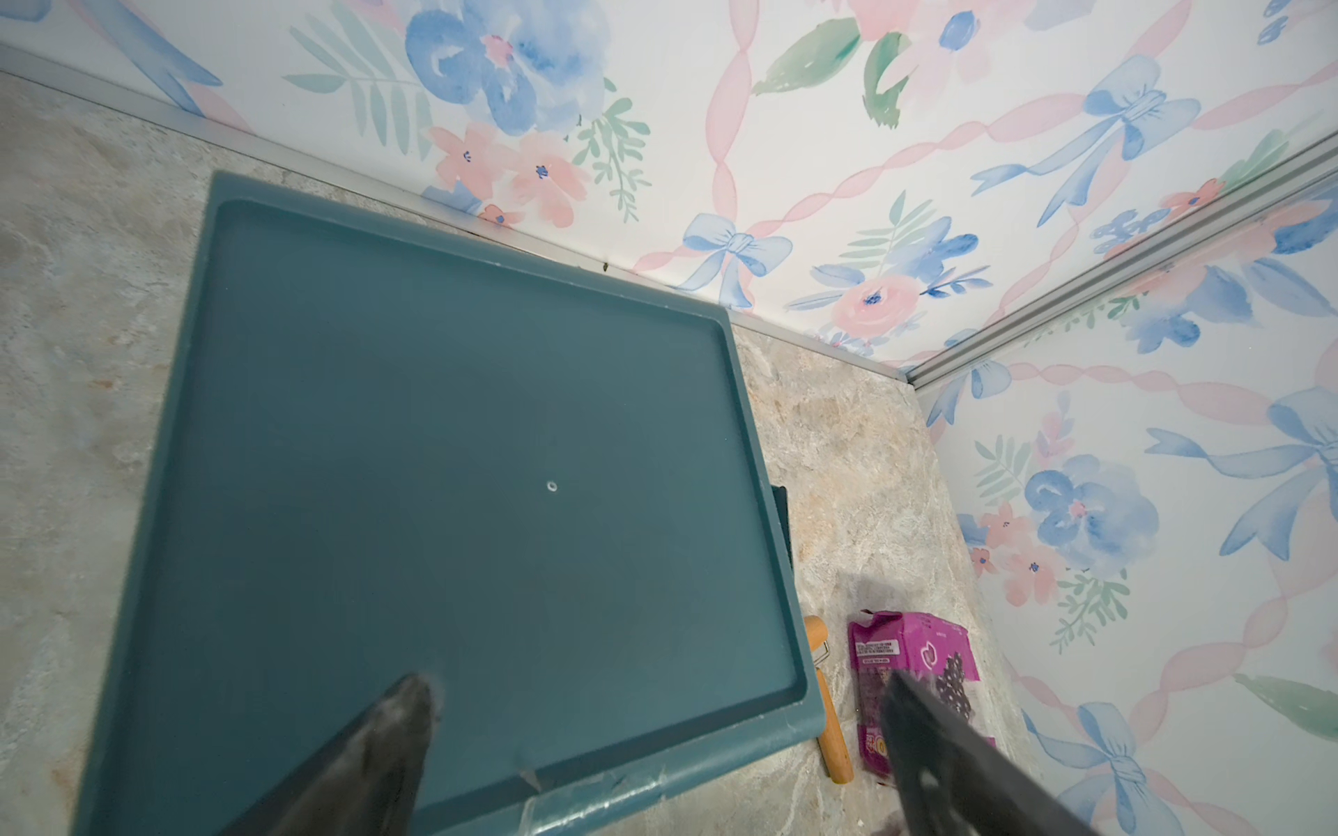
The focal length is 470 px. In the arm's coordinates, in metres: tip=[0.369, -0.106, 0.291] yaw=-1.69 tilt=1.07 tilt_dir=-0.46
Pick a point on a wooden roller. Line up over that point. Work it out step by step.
Wooden roller: pixel (838, 764)
Where the gripper would land: (563, 695)
Error right in the picture ≈ 0.351 m
Error up in the picture ≈ -0.047 m
Picture right, in the arm's axes = (cos(yaw), sin(yaw)) = (cos(-1.69), sin(-1.69)) = (-0.119, -0.993)
Picture up, in the arm's axes = (-sin(yaw), cos(yaw)) = (0.993, -0.119)
Move = error right × picture right + error up × picture up = 0.351 × (-0.119, -0.993) + (-0.047) × (0.993, -0.119) = (-0.088, -0.343) m
Goal = tip + move = (0.369, -0.106) + (-0.088, -0.343) = (0.281, -0.449) m
Distance to move = √((-0.088)² + (-0.343)²) = 0.354 m
Already lined up (within 0.02 m)? 0.354 ≥ 0.02, so no
